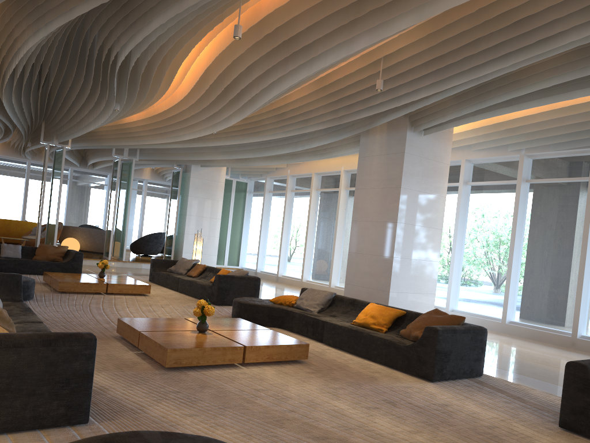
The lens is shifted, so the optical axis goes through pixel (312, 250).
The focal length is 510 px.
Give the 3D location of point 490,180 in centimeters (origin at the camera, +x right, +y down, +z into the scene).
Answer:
(372, -147, 1073)

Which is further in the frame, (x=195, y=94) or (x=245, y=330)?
(x=195, y=94)

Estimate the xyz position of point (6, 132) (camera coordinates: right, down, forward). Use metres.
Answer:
(-9.33, -3.61, 15.58)

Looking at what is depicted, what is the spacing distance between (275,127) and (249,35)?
3812mm

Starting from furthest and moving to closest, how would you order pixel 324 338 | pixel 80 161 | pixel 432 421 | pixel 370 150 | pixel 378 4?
pixel 80 161
pixel 370 150
pixel 324 338
pixel 378 4
pixel 432 421

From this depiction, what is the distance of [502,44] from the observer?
557cm

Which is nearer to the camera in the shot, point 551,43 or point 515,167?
point 551,43

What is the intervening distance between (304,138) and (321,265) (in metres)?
4.69

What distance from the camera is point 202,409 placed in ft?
12.3

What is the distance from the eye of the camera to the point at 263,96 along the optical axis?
8333 millimetres

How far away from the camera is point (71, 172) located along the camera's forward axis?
70.5 ft

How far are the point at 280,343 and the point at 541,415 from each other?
8.50 ft

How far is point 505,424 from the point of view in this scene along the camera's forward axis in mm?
4167

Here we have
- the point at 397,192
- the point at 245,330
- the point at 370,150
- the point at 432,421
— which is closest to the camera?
the point at 432,421

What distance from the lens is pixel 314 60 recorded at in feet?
21.5

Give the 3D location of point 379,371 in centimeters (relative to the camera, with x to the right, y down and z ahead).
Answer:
(73, 131, 558)

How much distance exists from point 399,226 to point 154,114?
6.47 meters

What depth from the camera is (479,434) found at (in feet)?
12.7

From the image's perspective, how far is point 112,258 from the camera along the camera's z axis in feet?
54.5

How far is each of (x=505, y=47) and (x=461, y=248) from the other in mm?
6111

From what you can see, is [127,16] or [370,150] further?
[370,150]

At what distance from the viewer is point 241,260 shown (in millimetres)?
18832

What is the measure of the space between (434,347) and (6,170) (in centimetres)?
2050
